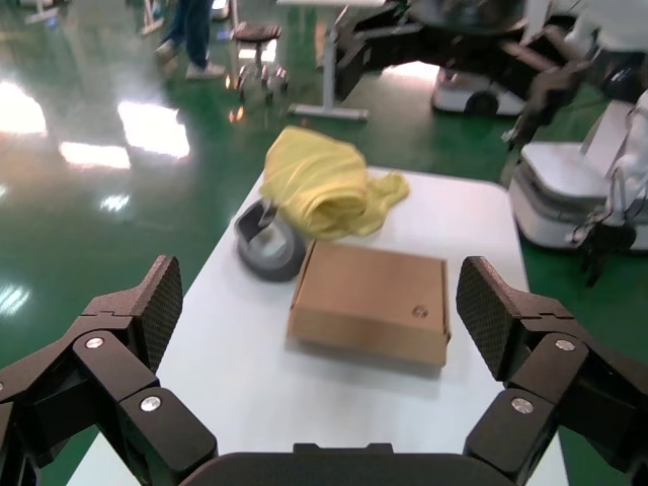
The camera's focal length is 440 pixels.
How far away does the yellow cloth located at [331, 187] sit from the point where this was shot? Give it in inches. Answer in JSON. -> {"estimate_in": 36.4}
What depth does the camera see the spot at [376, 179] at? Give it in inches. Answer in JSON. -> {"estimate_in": 42.1}
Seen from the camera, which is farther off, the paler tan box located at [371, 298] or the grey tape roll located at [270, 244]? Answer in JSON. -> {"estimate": "grey tape roll"}
